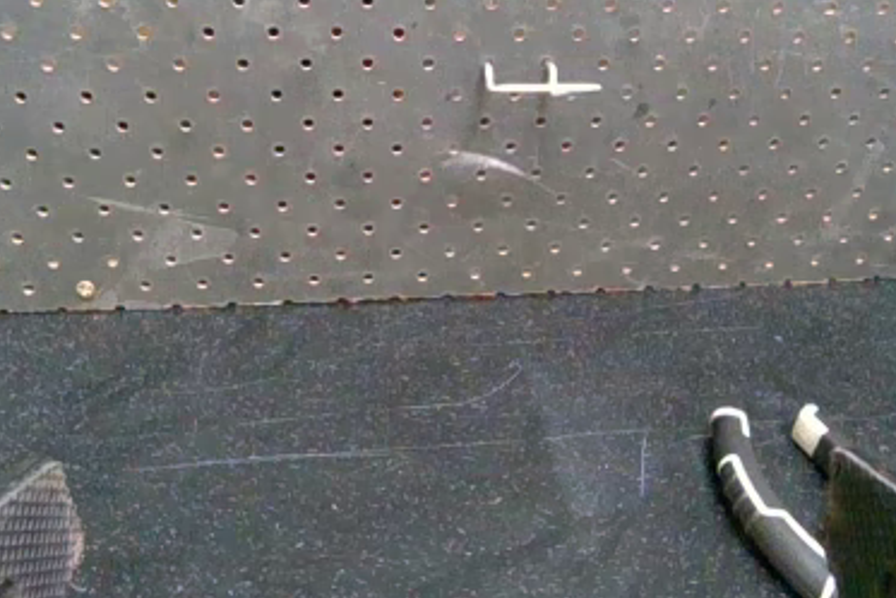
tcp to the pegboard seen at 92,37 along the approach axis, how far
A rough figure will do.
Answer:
0.23 metres
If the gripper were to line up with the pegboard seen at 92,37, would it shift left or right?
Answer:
left
